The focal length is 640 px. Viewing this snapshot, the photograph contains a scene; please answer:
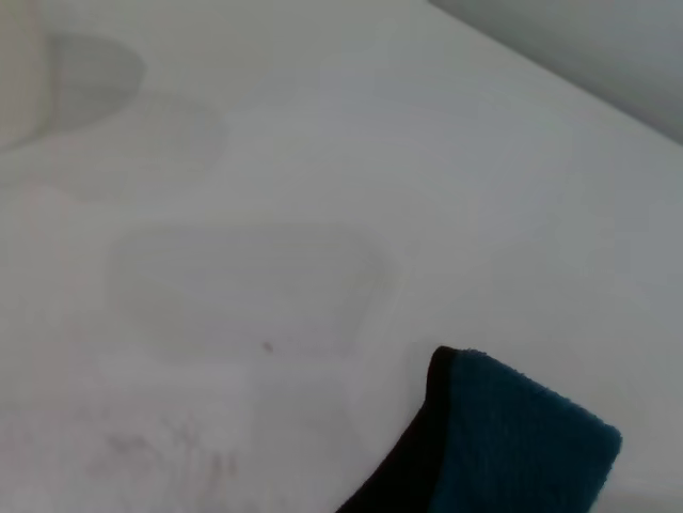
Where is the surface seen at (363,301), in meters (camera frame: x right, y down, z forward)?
(0.005, 0.015, 0.225)

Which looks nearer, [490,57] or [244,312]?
[244,312]

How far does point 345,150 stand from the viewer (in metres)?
0.266

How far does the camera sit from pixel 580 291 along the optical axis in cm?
23.8

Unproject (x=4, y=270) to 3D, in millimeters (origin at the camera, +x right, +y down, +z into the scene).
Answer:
(-116, 4, 220)

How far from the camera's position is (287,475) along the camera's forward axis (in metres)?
0.191

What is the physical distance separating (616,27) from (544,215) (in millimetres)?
131

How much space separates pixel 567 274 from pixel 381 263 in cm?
7.0

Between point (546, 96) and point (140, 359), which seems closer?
point (140, 359)

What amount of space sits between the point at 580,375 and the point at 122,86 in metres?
0.216

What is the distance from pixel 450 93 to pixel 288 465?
182 millimetres

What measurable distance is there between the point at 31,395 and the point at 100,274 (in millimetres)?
46

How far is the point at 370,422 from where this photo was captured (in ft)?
0.658

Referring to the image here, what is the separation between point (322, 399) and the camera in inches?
8.02

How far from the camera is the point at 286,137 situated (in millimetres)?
268

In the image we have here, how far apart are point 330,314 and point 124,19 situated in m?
0.186

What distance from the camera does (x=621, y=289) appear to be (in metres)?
0.240

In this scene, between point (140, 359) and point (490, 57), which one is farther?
point (490, 57)

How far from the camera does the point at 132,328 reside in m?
0.212

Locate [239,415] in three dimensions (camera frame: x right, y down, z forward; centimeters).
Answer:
(-3.3, 4.8, 19.8)

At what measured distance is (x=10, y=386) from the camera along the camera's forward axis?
0.647 ft
